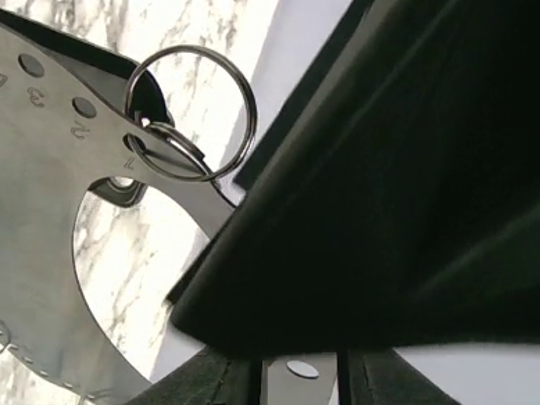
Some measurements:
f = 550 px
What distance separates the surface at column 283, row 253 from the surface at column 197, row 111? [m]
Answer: 0.520 metres
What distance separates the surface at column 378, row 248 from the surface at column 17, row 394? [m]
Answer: 0.475 metres
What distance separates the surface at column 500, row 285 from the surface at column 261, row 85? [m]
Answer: 0.623 metres
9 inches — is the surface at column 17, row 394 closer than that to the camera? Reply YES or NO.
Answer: NO
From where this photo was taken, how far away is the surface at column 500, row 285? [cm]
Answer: 6.5 centimetres
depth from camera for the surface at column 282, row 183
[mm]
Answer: 61 millimetres
